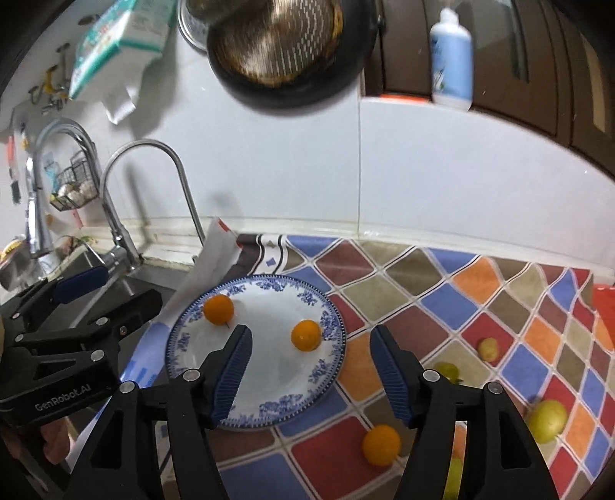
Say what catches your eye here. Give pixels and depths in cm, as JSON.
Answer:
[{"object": "blue-and-white plate", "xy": [277, 408], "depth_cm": 19.1}]

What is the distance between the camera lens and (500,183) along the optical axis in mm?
242

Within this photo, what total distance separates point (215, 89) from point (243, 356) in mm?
366

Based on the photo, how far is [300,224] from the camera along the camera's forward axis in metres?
0.38

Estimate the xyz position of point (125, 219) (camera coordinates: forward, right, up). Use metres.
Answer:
(0.502, -0.513, 0.128)

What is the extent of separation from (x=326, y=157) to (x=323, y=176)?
29 millimetres

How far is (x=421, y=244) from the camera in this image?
320 mm

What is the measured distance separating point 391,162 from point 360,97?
0.10 m

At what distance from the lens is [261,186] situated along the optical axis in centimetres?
35.5

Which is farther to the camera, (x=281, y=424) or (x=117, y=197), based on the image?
(x=117, y=197)

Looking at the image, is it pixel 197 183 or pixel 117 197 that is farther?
pixel 117 197

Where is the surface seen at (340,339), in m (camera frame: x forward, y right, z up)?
(0.248, 0.032, -0.081)

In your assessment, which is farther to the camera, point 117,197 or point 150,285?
point 117,197

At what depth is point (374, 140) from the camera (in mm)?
270

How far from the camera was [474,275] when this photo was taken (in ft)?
0.98

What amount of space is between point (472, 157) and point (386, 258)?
0.20m

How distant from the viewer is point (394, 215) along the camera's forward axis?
32.8 centimetres

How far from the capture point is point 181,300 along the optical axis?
0.29m
